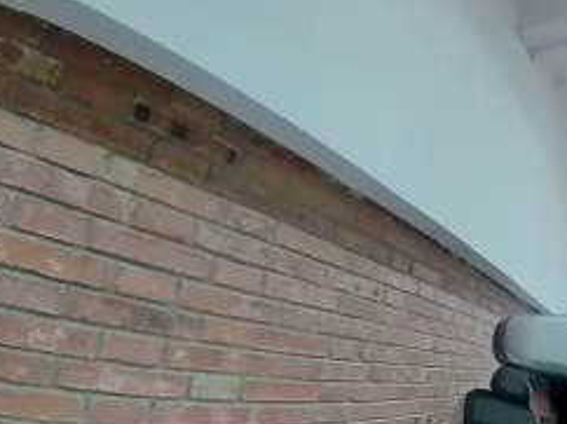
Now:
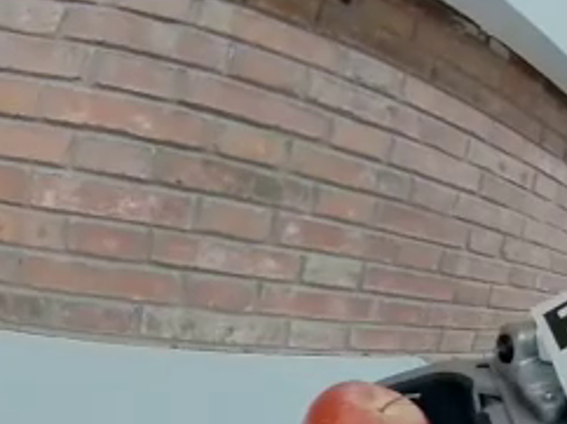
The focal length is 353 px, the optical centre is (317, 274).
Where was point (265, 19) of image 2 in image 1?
[164, 177]
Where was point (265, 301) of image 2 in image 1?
[158, 416]
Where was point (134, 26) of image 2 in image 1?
[51, 177]
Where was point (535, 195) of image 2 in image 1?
[386, 306]
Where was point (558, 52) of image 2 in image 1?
[402, 199]
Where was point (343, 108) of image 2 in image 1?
[224, 252]
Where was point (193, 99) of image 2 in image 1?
[98, 246]
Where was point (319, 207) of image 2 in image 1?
[203, 334]
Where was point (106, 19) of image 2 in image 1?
[27, 167]
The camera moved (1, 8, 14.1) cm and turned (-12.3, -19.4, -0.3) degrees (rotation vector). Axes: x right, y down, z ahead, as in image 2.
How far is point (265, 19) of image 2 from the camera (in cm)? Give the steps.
In image 1: (164, 177)
Lens distortion: too large to triangulate
Depth by eye ≈ 47.0 cm
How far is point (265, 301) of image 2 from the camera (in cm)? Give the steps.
In image 1: (158, 416)
Lens distortion: too large to triangulate
Depth by eye ≈ 58.7 cm
